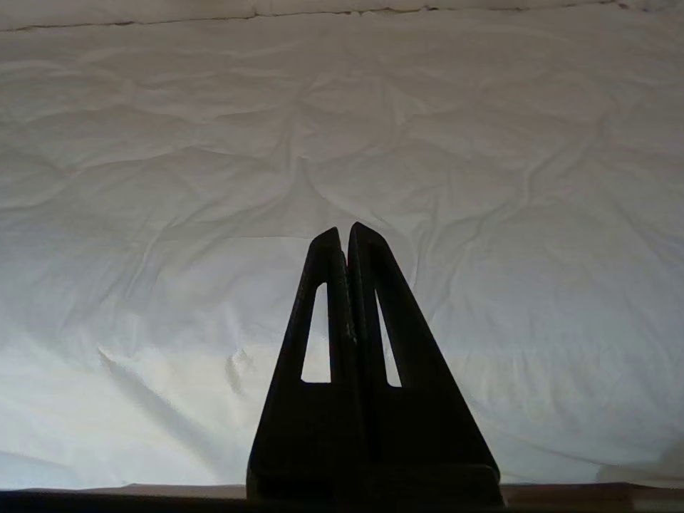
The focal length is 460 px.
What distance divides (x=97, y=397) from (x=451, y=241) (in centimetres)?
41.0

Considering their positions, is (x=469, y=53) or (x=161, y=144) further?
(x=469, y=53)

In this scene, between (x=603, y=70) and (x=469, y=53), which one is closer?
(x=603, y=70)

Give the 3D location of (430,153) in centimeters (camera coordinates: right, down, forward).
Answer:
(12.1, -14.3, 65.7)

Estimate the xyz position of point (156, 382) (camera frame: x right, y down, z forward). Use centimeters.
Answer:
(-18.5, 12.6, 44.3)

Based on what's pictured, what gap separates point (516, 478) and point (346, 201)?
0.376m

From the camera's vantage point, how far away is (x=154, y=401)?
0.454m

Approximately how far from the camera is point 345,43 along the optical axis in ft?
3.215

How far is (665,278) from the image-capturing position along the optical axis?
0.496 m

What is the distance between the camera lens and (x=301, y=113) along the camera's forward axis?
0.739m

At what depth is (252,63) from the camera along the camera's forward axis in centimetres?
89.2

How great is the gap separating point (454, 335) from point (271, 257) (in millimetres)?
199

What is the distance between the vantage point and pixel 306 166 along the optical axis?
24.47 inches

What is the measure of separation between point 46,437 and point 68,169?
0.347m

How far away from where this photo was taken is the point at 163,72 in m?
0.852

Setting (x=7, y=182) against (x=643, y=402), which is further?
(x=7, y=182)

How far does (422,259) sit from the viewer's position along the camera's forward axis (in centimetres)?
50.1
